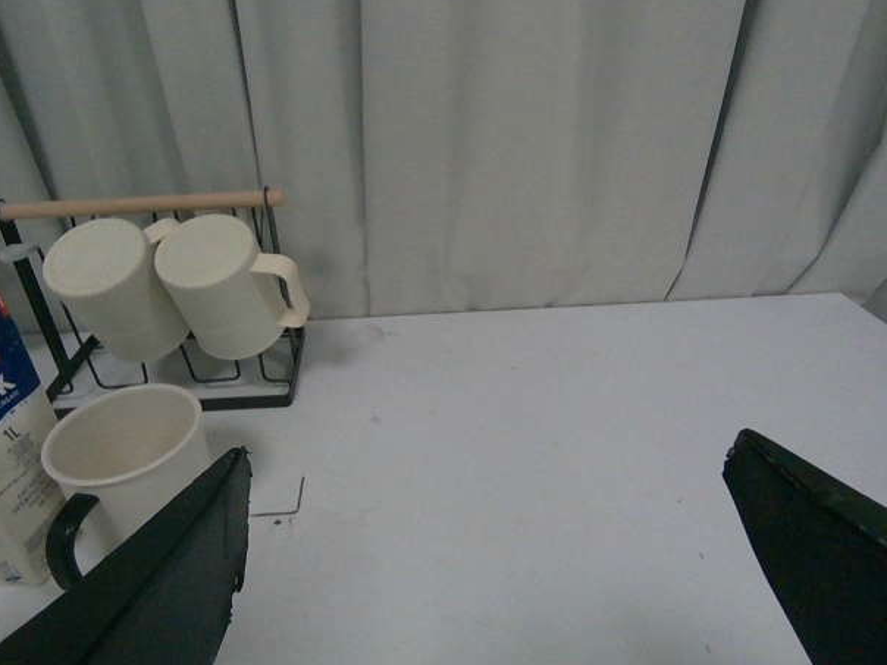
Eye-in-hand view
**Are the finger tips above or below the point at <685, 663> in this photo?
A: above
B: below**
A

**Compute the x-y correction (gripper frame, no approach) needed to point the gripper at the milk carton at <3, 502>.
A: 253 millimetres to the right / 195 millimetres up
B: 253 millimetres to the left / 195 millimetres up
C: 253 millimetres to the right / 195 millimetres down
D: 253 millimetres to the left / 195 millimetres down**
D

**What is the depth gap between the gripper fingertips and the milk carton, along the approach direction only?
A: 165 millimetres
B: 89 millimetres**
A

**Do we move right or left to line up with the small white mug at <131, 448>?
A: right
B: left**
B

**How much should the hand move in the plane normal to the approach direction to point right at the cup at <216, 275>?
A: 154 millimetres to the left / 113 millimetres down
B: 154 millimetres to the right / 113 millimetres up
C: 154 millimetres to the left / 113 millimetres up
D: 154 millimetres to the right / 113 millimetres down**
A

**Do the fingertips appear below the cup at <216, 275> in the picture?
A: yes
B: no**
A

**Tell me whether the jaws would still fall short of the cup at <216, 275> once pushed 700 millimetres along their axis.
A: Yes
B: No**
B

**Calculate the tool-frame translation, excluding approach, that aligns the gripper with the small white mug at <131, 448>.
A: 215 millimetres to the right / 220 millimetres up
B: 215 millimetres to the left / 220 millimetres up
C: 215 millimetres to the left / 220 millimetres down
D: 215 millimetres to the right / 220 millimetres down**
C

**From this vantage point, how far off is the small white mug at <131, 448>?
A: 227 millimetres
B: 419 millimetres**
B

